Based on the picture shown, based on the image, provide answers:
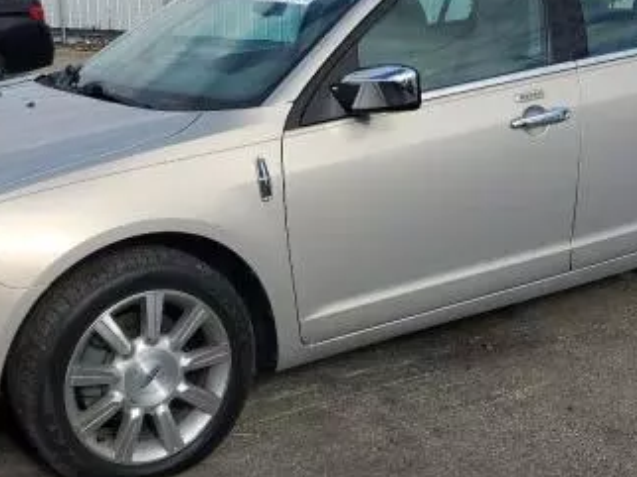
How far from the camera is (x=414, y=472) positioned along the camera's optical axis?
3374mm

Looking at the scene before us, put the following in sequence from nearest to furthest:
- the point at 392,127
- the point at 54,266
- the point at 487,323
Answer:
the point at 54,266, the point at 392,127, the point at 487,323

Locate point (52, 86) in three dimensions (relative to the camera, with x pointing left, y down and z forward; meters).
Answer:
(1.02, -0.58, 4.22)

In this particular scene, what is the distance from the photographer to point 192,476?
338 centimetres

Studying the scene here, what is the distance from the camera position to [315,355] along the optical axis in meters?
3.64

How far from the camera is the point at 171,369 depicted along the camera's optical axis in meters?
3.25

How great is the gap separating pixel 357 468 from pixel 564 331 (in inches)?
58.4

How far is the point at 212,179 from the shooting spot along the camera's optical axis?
3267mm

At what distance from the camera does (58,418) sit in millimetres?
3079

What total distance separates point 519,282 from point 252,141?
1253 millimetres

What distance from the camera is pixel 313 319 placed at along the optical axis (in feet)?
11.7

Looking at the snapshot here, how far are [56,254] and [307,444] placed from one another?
1101mm

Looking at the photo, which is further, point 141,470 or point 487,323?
point 487,323

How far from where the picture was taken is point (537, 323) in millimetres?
4633

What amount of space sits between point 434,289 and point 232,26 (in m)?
1.21

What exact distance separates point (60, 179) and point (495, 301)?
172 centimetres

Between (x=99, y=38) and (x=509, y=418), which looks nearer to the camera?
(x=509, y=418)

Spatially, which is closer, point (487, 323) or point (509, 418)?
point (509, 418)

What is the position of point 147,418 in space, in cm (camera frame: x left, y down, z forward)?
(51, 53, 327)

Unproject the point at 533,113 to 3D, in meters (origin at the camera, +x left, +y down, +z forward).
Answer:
(-0.75, -0.44, 3.90)

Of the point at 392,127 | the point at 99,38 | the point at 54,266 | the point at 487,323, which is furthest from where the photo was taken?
the point at 99,38

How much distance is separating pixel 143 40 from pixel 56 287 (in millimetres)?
1631

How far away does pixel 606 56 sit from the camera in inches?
164
